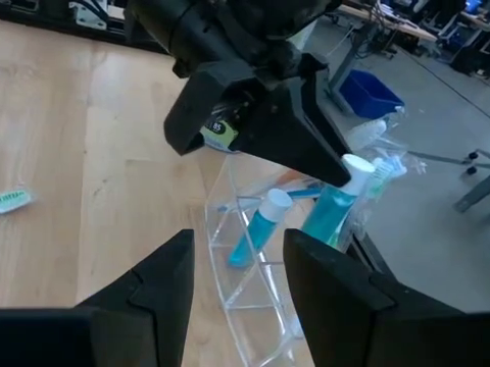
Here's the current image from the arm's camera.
Give the lateral move that would center the gripper on the green-headed toothbrush. In inches, please.
Answer:
left 7.4
How far is the green-headed toothbrush from me, looking through this camera (inches)? Leave out the unit.
Answer:
11.5
